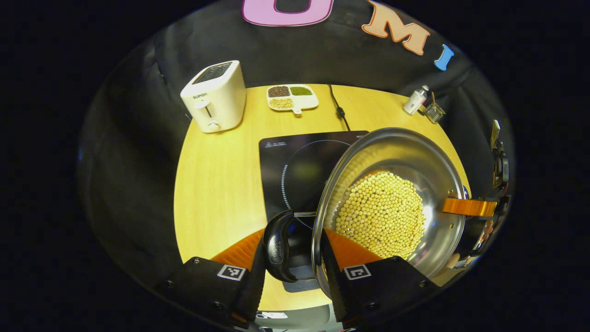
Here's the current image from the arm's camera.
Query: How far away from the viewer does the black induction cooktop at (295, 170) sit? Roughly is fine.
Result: approx. 0.26 m
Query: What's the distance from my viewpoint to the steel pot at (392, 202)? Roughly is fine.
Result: approx. 0.20 m
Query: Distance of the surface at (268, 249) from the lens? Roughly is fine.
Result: approx. 0.11 m
